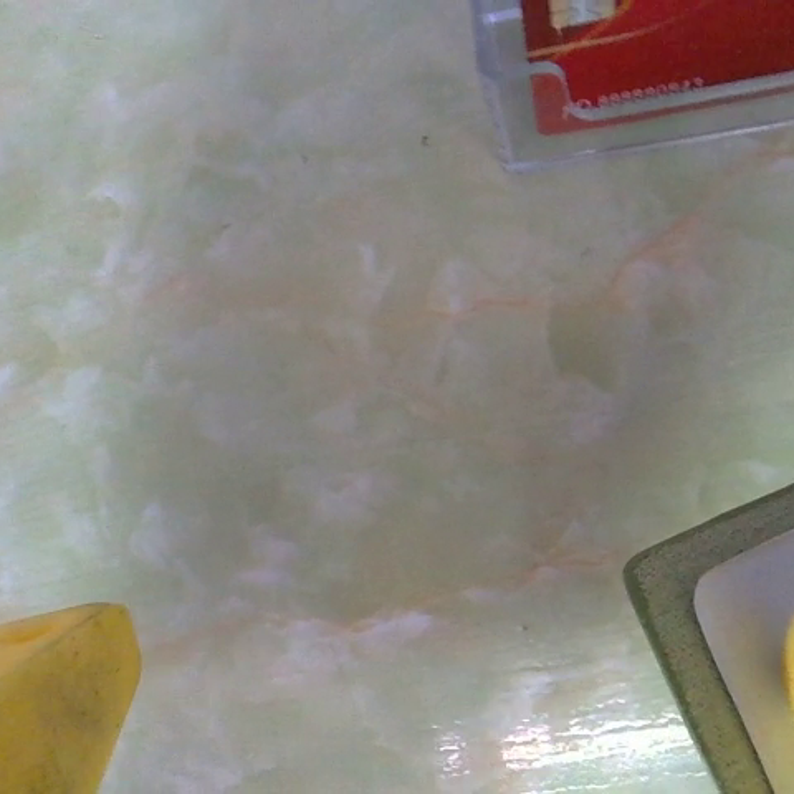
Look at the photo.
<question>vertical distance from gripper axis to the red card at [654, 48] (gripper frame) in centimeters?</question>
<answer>Up: 7.0 centimeters</answer>
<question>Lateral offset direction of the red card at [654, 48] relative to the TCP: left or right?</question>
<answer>Right</answer>
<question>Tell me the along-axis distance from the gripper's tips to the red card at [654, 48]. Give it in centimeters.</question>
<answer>6.7 centimeters</answer>
